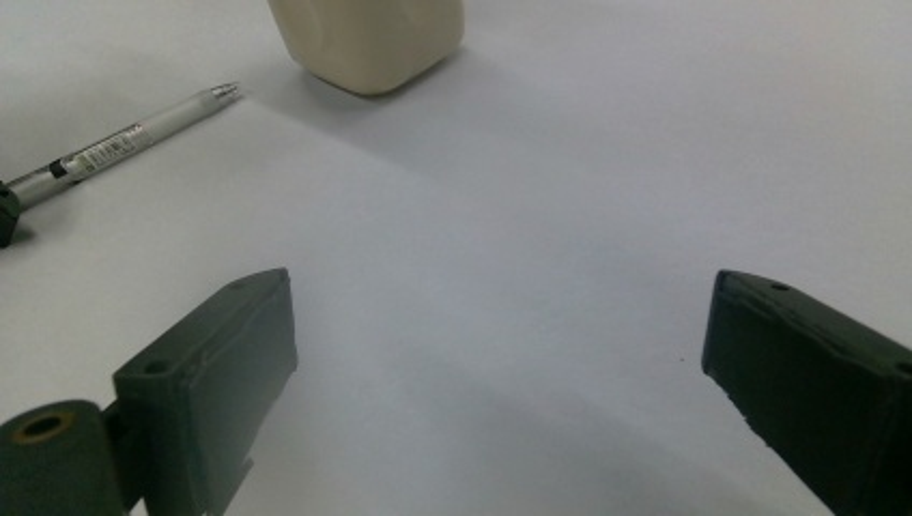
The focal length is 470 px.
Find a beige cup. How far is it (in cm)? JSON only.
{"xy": [366, 44], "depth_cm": 21.3}
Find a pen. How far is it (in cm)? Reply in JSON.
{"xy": [29, 188], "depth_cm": 20.6}
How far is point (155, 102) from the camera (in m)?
0.261
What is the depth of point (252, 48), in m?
0.292
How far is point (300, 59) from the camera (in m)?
0.251
